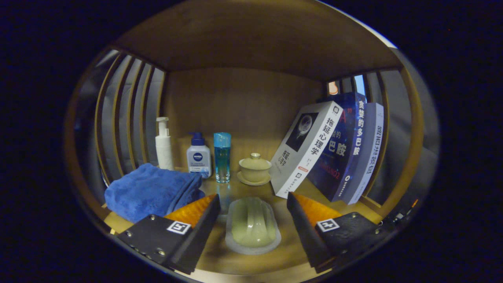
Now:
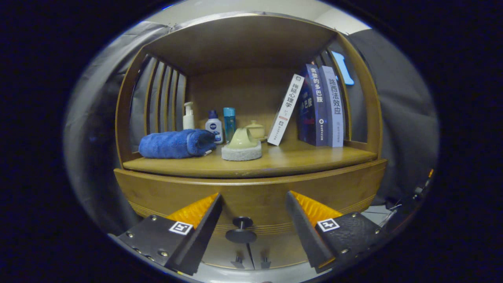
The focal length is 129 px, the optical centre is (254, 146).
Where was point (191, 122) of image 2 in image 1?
[166, 148]
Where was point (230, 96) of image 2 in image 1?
[223, 106]
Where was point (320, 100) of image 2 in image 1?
[356, 152]
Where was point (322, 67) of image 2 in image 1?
[375, 105]
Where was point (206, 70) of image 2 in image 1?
[195, 64]
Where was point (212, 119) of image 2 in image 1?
[197, 146]
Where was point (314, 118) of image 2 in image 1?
[342, 173]
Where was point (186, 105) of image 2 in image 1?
[160, 121]
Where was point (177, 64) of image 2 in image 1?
[153, 55]
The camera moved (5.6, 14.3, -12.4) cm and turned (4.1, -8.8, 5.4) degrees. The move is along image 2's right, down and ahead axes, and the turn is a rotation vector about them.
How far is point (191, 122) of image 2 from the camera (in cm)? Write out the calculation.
Same point in image 1: (166, 148)
Lens distortion: too large to triangulate
Estimated depth ≈ 42.5 cm
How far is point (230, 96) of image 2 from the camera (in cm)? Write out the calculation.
Same point in image 1: (223, 106)
Lens distortion: too large to triangulate
Estimated depth ≈ 48.9 cm
